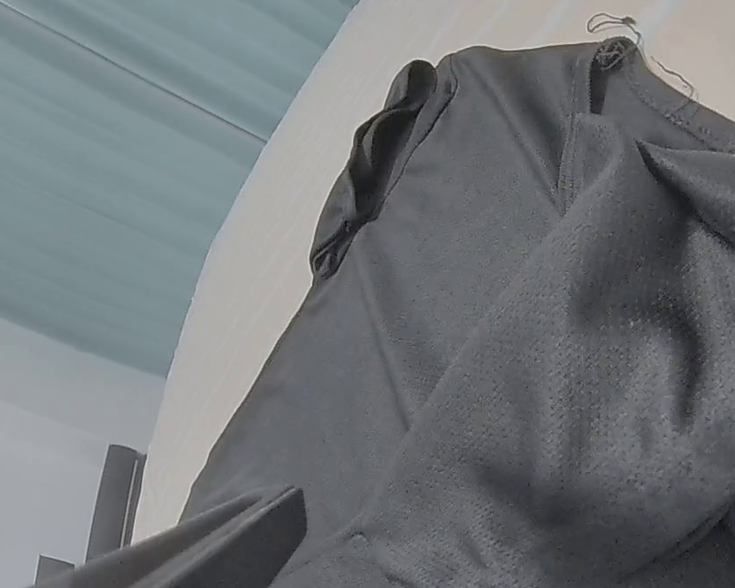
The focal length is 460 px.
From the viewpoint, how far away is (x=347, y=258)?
12.58 inches

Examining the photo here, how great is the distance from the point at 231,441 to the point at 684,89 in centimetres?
43.9

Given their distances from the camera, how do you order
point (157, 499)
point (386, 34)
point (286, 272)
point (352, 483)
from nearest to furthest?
point (352, 483), point (286, 272), point (386, 34), point (157, 499)

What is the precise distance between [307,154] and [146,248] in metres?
1.675

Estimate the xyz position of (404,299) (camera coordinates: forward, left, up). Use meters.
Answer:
(0.217, -0.017, -0.003)

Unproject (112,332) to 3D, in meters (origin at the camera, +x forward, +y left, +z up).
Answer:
(2.382, 1.353, -0.212)

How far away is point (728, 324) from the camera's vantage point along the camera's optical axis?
0.246 ft

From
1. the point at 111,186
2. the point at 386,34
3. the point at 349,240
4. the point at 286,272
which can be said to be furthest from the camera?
the point at 111,186

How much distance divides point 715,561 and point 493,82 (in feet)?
0.676

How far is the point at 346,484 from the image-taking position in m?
0.213

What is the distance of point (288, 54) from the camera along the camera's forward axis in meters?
1.537

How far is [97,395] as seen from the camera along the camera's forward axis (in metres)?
2.355

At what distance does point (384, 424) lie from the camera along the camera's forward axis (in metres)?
0.200

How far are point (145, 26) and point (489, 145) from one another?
5.647 ft

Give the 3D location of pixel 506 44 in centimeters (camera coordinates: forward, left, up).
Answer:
(23.7, -7.5, 14.7)

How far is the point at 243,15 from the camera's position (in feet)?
4.713

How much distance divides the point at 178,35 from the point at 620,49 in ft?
5.677

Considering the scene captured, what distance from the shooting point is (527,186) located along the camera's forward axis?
168mm

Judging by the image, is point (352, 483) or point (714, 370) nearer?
point (714, 370)

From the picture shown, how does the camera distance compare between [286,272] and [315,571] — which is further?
[286,272]

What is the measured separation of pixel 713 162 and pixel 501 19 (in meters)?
0.235

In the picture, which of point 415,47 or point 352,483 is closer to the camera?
point 352,483

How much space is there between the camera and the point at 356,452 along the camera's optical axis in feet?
0.706
